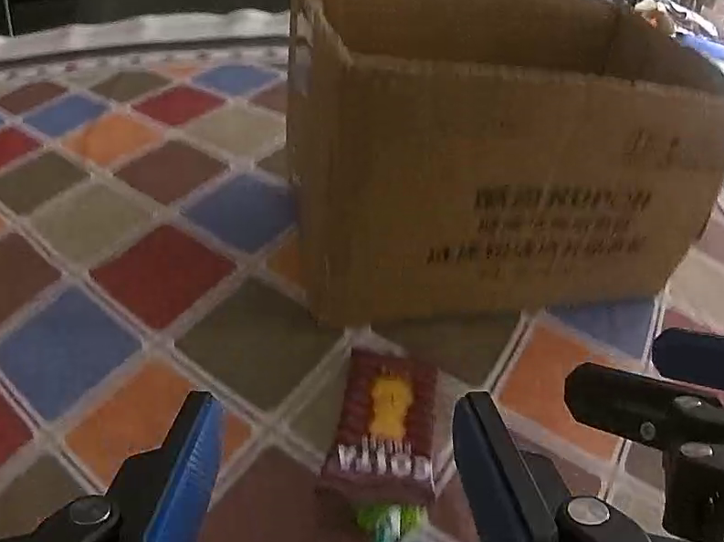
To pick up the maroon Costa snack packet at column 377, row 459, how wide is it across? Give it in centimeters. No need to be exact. About 4 cm
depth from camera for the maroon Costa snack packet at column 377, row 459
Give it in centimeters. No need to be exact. About 21 cm
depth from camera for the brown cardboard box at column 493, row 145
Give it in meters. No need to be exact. About 0.22 m
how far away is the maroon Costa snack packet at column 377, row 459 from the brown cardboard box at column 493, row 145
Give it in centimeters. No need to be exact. About 13 cm
